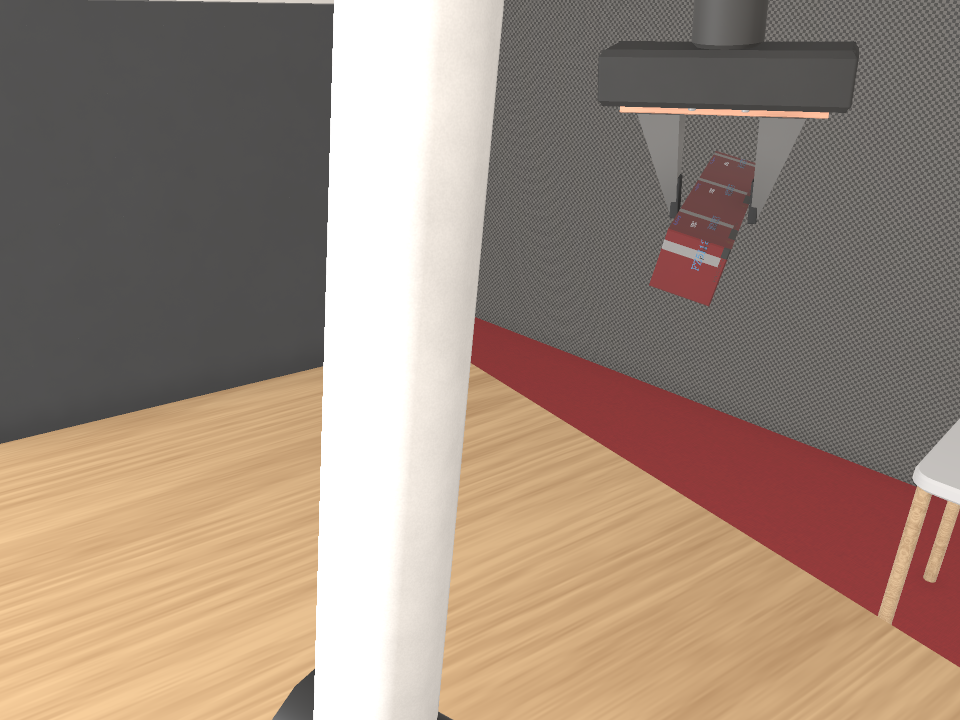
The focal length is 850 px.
[request] Please report the distance between the lens and the box at (705, 230). I need it in cm.
[reply] 52.8
[request] between point (309, 665) and point (443, 17) which is further from camera
[reply] point (309, 665)
[request] Which of these is closer to the viewer: point (124, 134) or point (644, 405)?
[reply] point (124, 134)
[request] Tell me the distance from the viewpoint to point (408, 93). I need it in cm.
[reply] 25.6
[request] Can you measure the box at (705, 230) to point (408, 93)? I need it in cm.
[reply] 31.6
[request] Compute the norm of the vector from point (443, 17) to point (644, 405). I need it in cm.
[reply] 263.8
[request] Which lies at the greater depth: point (422, 229) or point (828, 242)?
[reply] point (828, 242)
